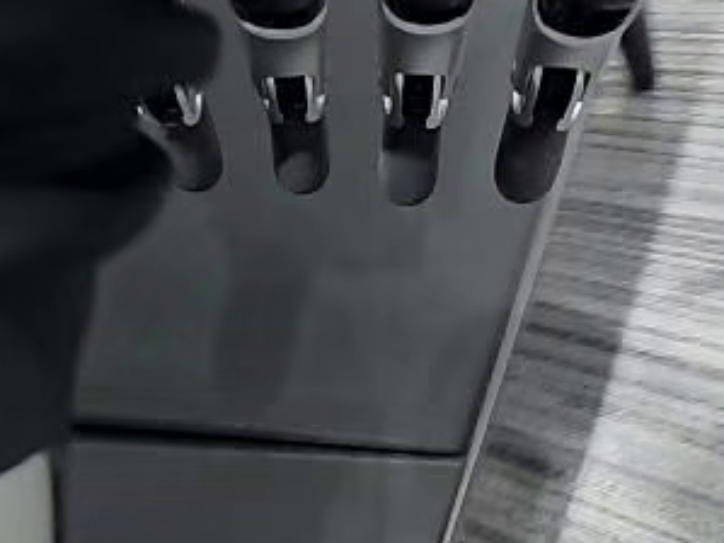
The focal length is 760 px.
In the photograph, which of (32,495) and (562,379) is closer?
(32,495)

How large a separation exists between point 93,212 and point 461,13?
0.308 ft

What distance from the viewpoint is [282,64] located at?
5.89 inches

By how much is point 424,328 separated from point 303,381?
83 millimetres

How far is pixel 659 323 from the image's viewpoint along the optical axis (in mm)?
602

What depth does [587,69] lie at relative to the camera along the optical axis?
0.135 meters

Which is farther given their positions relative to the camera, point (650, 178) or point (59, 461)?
point (650, 178)

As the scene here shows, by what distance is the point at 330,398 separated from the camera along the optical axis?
0.291 meters

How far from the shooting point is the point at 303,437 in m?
0.280

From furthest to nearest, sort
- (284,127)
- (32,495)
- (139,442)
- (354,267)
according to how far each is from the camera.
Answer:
1. (354,267)
2. (139,442)
3. (284,127)
4. (32,495)

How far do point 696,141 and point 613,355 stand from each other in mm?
180

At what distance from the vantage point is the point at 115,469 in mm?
209

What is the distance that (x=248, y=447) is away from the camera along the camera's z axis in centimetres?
25.5

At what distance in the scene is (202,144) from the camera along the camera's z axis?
6.05 inches

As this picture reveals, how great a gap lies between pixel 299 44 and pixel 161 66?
0.252 ft

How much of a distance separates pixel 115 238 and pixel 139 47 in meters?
0.018

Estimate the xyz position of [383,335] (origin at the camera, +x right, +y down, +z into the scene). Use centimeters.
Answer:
(0.9, 2.6, 31.2)

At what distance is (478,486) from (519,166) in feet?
1.697

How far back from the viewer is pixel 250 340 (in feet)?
0.808

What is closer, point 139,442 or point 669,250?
point 139,442

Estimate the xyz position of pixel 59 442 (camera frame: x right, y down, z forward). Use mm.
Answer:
(-31, 18, 77)

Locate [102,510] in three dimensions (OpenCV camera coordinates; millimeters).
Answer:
(-73, 67, 208)

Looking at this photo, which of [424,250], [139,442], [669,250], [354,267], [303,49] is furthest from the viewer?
[669,250]
